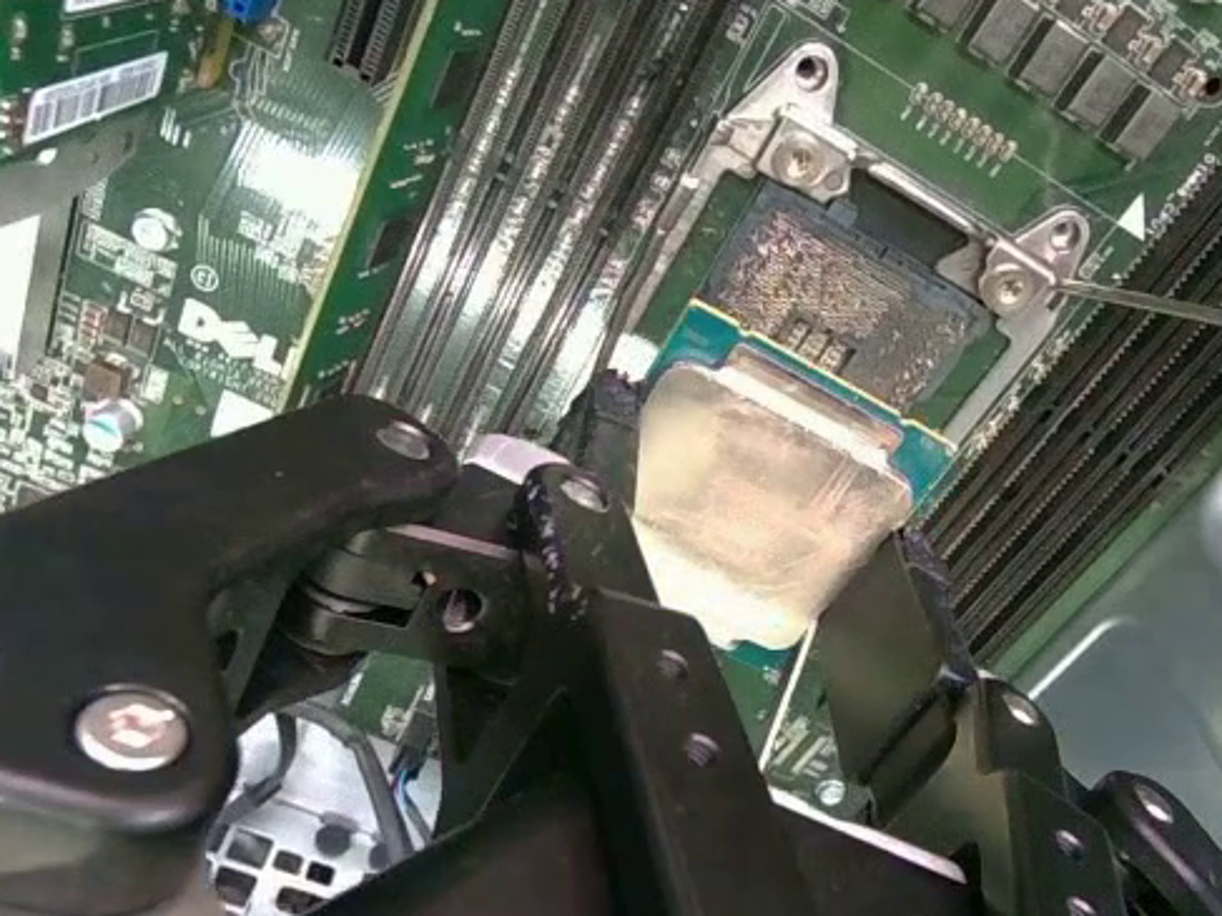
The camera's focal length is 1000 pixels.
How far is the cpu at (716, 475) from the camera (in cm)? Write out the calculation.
Physical span ≈ 4.0 cm
Opposite edges: (638, 430), (862, 559)
Span in pixels = √((862 - 638)² + (559 - 430)²) = 258 px
Depth = focal length × physical span / span in pixels = 1000 × 4.0 / 258 = 15.5 cm
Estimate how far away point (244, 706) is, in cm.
9.3
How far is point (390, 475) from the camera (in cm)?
9.8
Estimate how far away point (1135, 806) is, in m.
0.11
